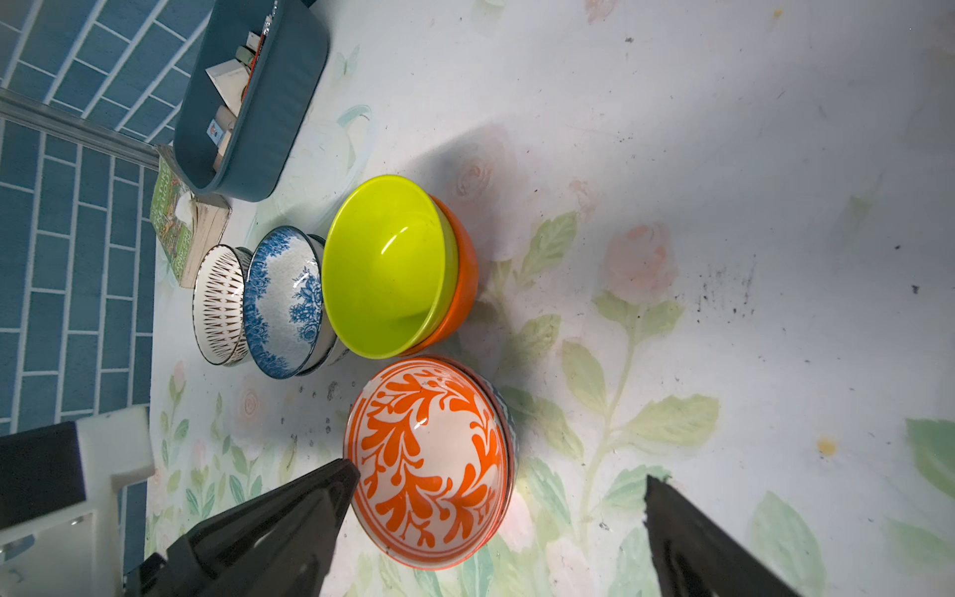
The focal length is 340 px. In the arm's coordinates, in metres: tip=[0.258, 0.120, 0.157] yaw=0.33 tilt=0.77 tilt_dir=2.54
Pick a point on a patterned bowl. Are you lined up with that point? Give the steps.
Patterned bowl: at (429, 460)
Going straight down, the gripper lands at: (596, 417)
Error right in the picture: about -0.108 m
Error up in the picture: about -0.033 m
Picture right, in the arm's axes = (cos(yaw), sin(yaw)) = (cos(0.33), sin(0.33)) = (0.946, 0.324)
Picture up, in the arm's axes = (-sin(yaw), cos(yaw)) = (-0.324, 0.946)
Move = error right * picture right + error up * picture up = -0.108 * (0.946, 0.324) + (-0.033) * (-0.324, 0.946) = (-0.091, -0.066) m
Target = tip + move = (0.258, 0.120) + (-0.091, -0.066) = (0.167, 0.054) m
Distance to move = sqrt((-0.091)^2 + (-0.066)^2) = 0.112 m
Lined up (within 0.02 m)? 0.112 >= 0.02, so no
